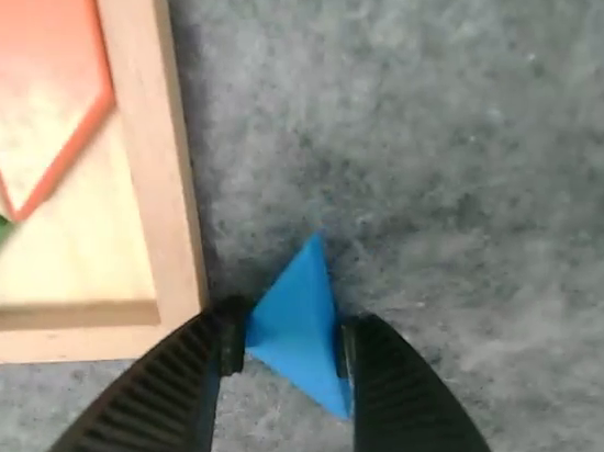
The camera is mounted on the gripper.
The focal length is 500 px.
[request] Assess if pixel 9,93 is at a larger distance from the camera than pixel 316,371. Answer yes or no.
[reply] no
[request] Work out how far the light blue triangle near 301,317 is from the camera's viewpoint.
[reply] approx. 11.3 cm
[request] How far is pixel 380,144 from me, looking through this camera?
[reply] approx. 10.6 cm
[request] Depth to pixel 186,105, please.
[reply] approx. 10.2 cm
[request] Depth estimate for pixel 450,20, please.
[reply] approx. 9.5 cm
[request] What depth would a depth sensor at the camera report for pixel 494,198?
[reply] approx. 11.1 cm
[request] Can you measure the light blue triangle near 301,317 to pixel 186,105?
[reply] approx. 5.2 cm
